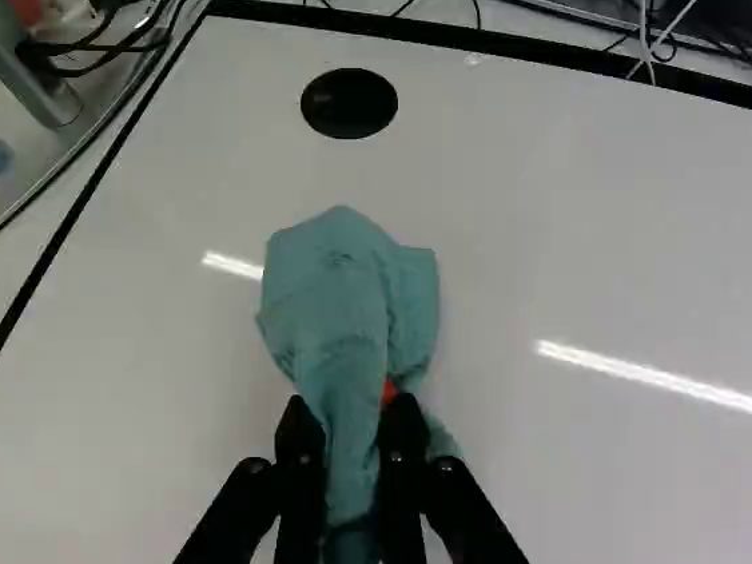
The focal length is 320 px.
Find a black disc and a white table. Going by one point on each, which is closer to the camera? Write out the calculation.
Black disc: pixel (350, 104), depth ≈ 27.9 cm
White table: pixel (550, 492), depth ≈ 17.9 cm
Depths: 17.9 < 27.9
Closer to the camera: white table
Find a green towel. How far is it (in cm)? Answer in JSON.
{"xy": [339, 298], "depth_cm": 14.4}
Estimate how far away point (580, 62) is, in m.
0.294
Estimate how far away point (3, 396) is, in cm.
20.0
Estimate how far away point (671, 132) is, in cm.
26.1
